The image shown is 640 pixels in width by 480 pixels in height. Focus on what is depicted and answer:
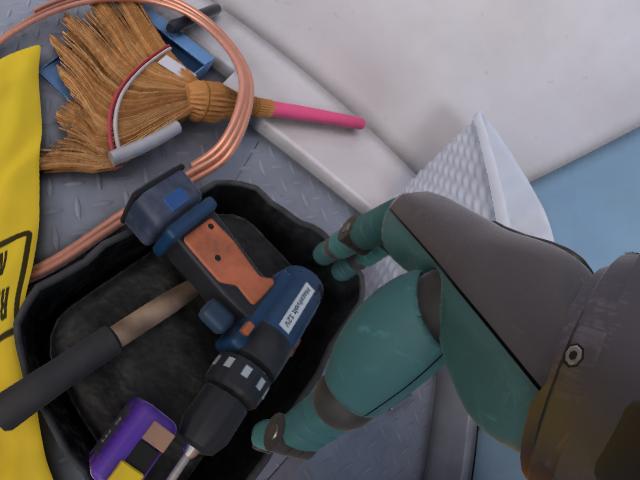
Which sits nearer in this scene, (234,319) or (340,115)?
(234,319)

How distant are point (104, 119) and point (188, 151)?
127mm

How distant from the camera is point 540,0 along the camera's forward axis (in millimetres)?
367

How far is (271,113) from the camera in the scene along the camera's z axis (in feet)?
1.522

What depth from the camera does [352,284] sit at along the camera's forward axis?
14.39 inches

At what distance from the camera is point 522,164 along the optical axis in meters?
0.645

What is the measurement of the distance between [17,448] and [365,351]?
0.310 m

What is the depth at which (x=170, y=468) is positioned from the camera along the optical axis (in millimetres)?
208

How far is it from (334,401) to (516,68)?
2.155 feet

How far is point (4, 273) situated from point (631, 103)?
101.6cm

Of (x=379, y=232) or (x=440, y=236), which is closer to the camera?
(x=440, y=236)

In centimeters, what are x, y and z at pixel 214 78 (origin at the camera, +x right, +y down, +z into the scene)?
(-17.6, -26.9, 48.1)

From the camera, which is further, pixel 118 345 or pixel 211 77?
pixel 211 77

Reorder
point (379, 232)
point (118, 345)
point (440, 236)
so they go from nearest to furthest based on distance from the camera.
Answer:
point (440, 236) < point (379, 232) < point (118, 345)

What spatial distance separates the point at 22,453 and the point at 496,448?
2.081ft

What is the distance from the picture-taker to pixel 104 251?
0.237m

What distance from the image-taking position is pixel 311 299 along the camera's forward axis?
30.1cm

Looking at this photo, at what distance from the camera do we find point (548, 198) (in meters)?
0.607

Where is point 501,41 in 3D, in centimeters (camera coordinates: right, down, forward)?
(33.0, -36.1, 45.6)

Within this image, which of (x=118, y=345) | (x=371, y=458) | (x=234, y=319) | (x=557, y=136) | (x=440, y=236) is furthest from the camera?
(x=557, y=136)

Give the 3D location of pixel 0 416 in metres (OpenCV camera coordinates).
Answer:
(-0.204, 0.113, 0.115)

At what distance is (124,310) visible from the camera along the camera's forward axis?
23.9 centimetres

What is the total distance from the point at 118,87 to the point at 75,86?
0.188ft
